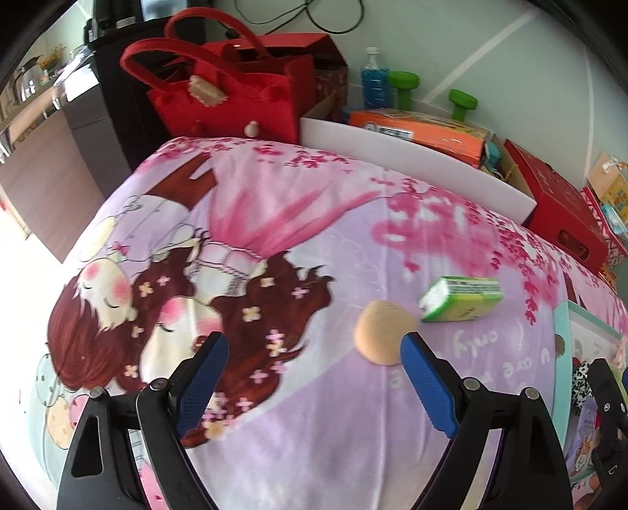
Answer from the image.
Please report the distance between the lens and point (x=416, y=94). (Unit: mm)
The camera is 443 mm from point (x=416, y=94).
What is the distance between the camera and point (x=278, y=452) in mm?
Depth: 129 mm.
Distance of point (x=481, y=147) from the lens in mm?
247 mm, roughly.
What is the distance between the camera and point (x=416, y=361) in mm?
It's 93 mm away.
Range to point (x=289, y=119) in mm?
That's 306 mm.
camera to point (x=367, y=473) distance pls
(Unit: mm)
Roughly 121 mm from the viewpoint.
